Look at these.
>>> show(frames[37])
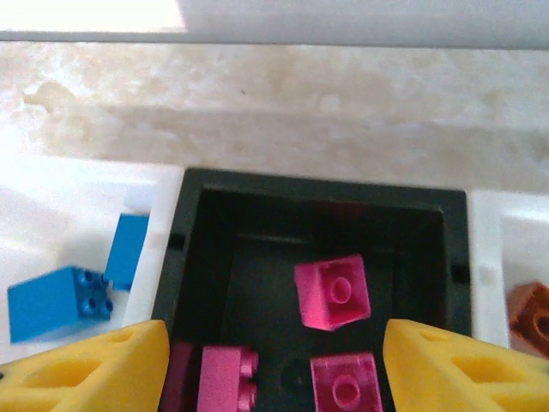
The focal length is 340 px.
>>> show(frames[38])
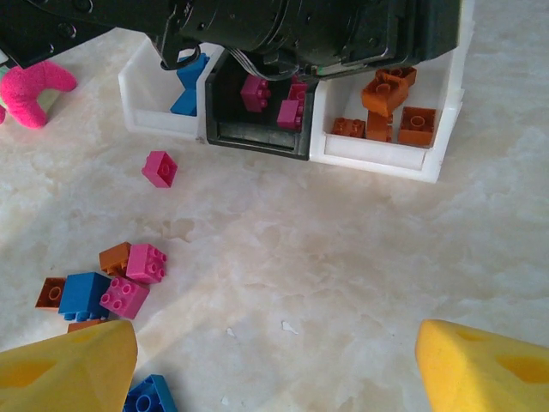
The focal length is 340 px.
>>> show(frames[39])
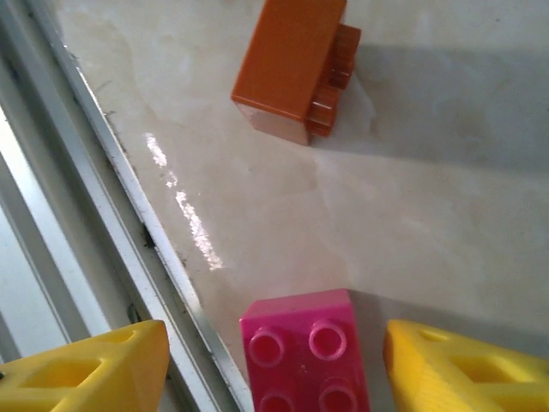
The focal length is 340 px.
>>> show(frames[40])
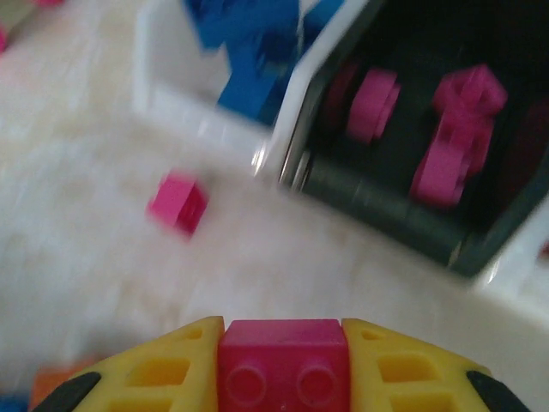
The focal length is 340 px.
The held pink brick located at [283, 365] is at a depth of 7.7 cm.
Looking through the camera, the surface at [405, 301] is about 20.1 cm away.
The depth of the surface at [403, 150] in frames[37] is 23.0 cm.
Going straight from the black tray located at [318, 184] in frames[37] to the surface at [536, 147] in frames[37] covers 17.7 cm.
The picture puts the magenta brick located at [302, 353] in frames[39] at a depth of 9.0 cm.
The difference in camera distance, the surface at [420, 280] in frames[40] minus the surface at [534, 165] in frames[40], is 5.5 cm.
